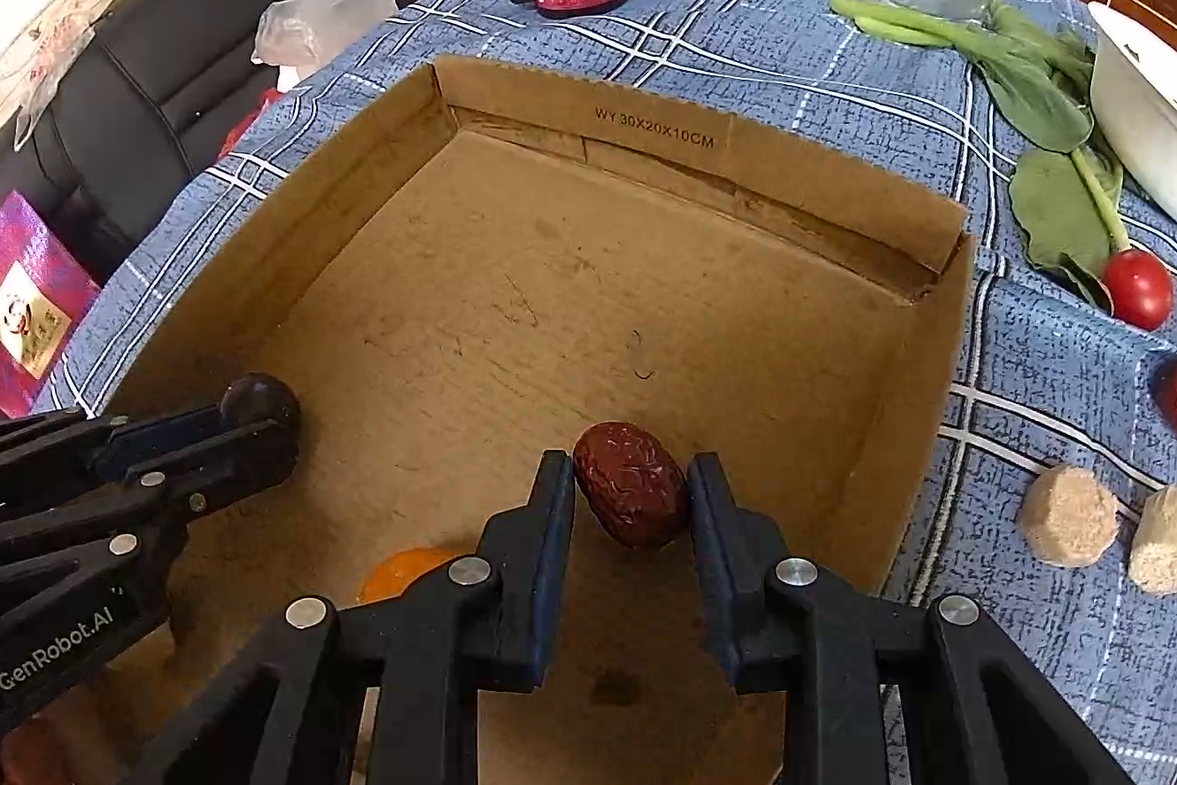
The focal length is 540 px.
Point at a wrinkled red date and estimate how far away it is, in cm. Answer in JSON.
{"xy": [630, 479], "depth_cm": 11.1}
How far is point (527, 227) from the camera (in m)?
0.182
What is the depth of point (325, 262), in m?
0.186
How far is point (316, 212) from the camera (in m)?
0.177
